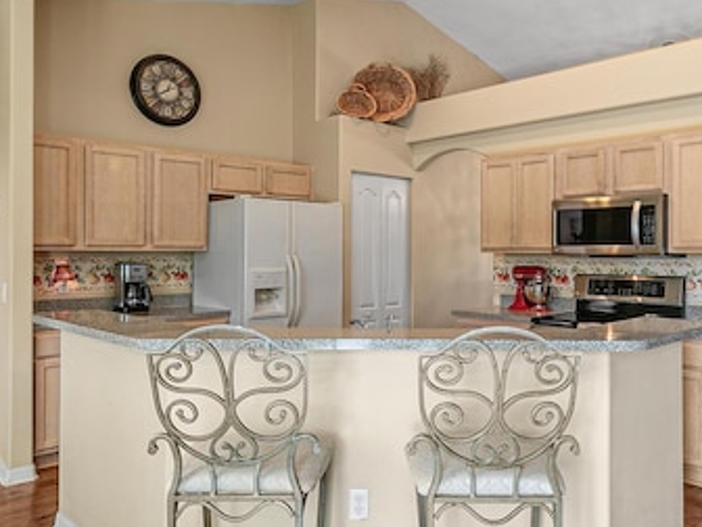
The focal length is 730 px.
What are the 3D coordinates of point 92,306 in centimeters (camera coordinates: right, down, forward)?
(-178, 31, 514)

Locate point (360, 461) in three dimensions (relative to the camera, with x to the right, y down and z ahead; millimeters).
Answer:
(35, 681, 2450)

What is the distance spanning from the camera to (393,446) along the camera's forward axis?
8.01 ft

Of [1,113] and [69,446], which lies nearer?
[69,446]

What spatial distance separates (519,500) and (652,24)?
4783 mm

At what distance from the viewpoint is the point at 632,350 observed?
236 cm

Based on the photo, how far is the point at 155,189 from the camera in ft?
16.6

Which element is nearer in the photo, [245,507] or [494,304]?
[245,507]

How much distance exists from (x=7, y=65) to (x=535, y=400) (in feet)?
11.6

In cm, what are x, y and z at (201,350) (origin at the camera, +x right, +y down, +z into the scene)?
(-43, 25, 212)

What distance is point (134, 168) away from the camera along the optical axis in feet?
16.3

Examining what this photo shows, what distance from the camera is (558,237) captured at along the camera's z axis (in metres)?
5.06

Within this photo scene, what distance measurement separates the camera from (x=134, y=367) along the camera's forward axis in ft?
8.62

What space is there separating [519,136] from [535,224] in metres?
0.68

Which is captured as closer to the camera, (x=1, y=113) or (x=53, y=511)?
(x=53, y=511)

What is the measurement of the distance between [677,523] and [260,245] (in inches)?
122

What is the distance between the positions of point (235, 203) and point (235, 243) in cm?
27

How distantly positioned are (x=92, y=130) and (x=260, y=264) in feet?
4.83

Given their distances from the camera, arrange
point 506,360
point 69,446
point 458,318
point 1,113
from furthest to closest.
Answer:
point 458,318 > point 1,113 > point 69,446 > point 506,360

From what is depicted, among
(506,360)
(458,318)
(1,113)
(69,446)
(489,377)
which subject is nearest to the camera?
(506,360)

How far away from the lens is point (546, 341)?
81.4 inches

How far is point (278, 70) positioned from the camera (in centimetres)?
596

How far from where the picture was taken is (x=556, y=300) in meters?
5.58
